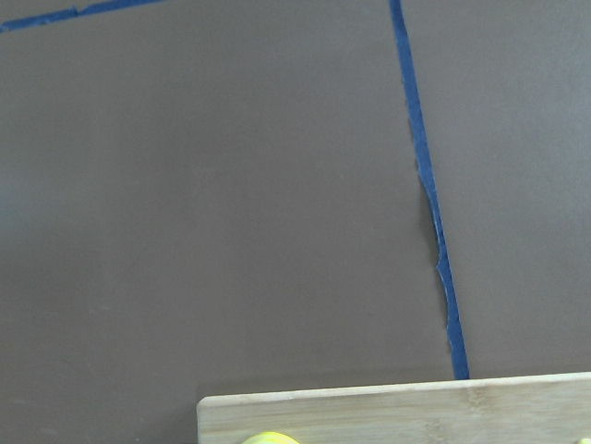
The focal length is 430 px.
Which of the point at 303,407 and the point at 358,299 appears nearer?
the point at 303,407

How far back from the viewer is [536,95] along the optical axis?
1.046ft

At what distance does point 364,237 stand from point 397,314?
60 millimetres

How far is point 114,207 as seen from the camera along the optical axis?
34.0 cm

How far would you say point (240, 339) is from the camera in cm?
31.5

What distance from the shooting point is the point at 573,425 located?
0.27 meters

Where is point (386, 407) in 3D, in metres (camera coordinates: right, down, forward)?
(0.059, 0.123, 0.281)

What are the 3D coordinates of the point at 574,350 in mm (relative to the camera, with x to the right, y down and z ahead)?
(189, 88, 289)

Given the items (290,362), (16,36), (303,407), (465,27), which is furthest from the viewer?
(16,36)

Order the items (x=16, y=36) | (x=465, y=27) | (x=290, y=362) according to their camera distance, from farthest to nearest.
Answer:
(x=16, y=36), (x=465, y=27), (x=290, y=362)

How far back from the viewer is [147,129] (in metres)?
0.35

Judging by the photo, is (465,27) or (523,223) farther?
(465,27)

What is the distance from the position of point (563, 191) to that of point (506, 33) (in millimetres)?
129

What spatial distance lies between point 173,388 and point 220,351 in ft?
0.14

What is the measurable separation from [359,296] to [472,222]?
0.10 meters

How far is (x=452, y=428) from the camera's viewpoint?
0.902 ft

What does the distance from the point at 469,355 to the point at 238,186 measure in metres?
0.21

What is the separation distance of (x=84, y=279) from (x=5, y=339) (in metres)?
0.08

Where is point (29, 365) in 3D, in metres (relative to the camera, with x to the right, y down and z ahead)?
(-0.206, 0.112, 0.328)

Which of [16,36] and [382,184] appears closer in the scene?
[382,184]

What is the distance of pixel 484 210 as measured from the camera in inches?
12.21

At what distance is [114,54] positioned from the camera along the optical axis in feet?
1.18

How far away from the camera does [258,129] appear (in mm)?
338
